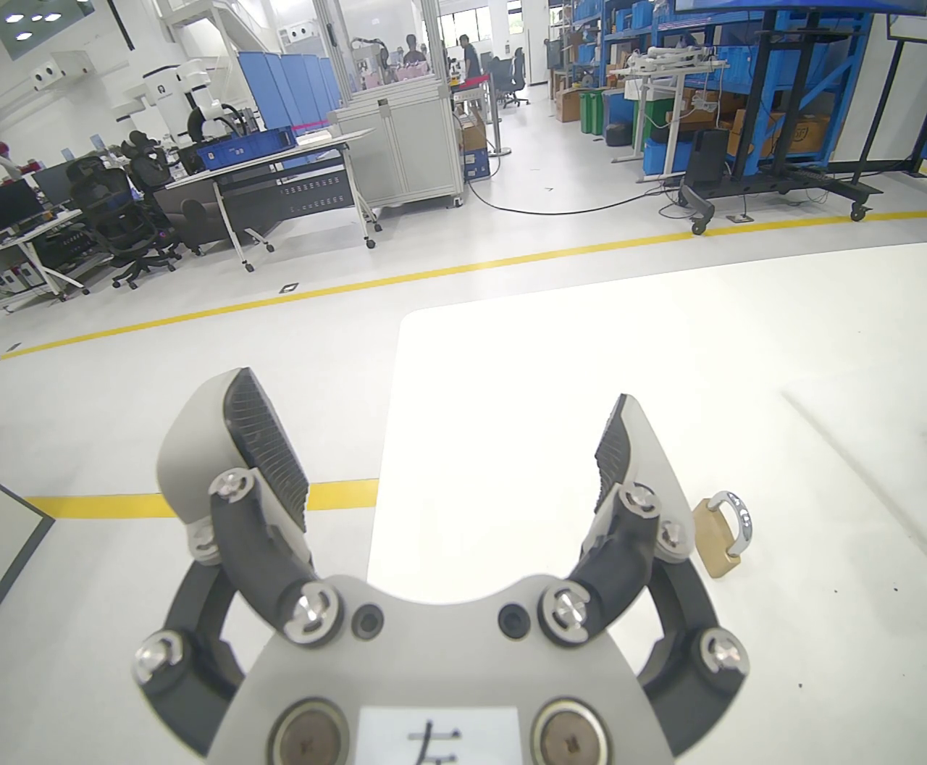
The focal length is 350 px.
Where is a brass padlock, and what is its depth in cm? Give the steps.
Pixel: (719, 550)
Endpoints: (709, 499), (738, 564)
Apparent size = √((738 - 709)² + (564 - 499)²) = 71 px
True size ≈ 4.3 cm
Depth = focal length × true size / apparent size = 350 × 4.3 / 71 = 21.2 cm
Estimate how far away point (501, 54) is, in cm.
588.8
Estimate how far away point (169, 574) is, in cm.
107.8
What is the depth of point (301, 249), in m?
2.961
